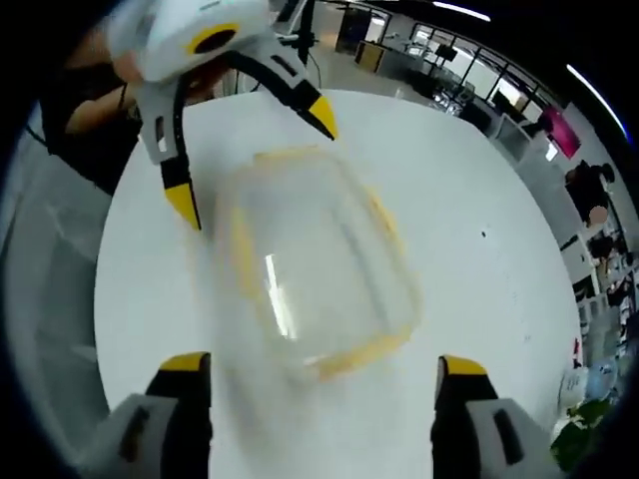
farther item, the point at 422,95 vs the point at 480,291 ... The point at 422,95.
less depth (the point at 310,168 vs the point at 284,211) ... The point at 284,211.
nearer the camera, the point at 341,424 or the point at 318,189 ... The point at 341,424.
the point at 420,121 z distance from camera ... 45 cm.
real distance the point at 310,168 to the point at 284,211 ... 8 cm.
